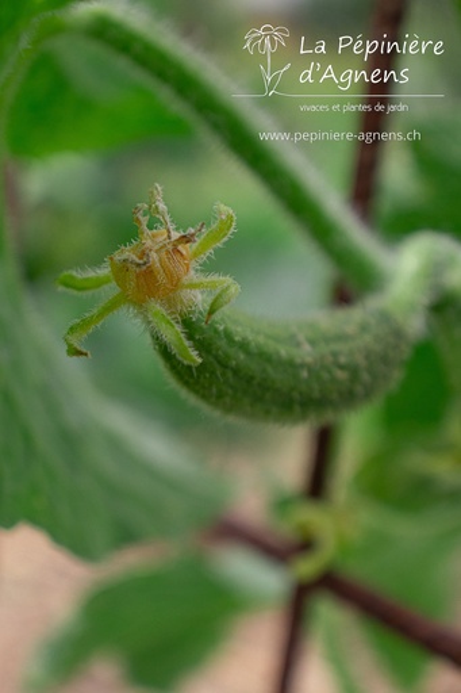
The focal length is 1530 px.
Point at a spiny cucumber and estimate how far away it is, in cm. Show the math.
Pixel: (294, 362)
Endpoints: (169, 370), (407, 353)
Size in the image = sqrt((407 - 169)^2 + (370 - 353)^2) = 239 px
Physical size: about 3.8 cm
Depth = focal length * physical size / size in the image = 1530 * 3.8 / 239 = 24.3 cm
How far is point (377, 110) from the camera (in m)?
0.309
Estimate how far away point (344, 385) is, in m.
0.248
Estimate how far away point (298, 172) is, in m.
0.272
